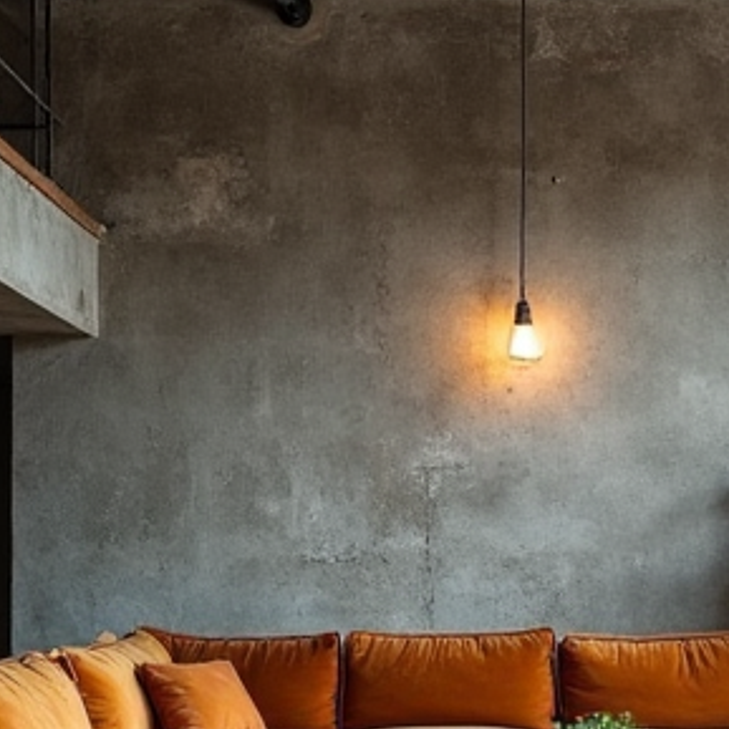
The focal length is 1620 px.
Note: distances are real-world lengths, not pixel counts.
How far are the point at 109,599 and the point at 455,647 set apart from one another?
1579mm

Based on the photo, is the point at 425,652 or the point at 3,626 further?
the point at 3,626

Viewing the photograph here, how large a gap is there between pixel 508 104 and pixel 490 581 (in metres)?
2.12

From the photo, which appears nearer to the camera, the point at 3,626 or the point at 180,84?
the point at 180,84

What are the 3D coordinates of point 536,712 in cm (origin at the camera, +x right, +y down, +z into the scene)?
(70, 141, 655)

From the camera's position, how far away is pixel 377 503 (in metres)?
7.16

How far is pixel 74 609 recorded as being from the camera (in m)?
7.23

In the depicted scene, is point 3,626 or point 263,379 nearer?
point 263,379

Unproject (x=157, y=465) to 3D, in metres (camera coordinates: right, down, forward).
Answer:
(-0.90, 0.44, 7.24)

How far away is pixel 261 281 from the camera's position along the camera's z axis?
7.29 metres

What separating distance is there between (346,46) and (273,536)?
220 cm

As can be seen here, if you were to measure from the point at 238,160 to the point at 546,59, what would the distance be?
57.0 inches

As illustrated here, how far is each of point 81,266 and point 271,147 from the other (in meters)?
0.99

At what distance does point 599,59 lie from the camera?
7235 millimetres

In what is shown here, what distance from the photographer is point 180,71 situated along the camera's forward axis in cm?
738

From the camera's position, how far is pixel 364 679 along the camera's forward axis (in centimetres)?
670

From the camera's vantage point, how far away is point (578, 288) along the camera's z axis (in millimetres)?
7181

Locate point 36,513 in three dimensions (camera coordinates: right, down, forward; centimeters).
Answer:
(-143, 65, 727)

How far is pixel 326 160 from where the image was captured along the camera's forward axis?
7304 millimetres

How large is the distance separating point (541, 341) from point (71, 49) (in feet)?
8.11

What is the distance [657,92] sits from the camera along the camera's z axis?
721 centimetres
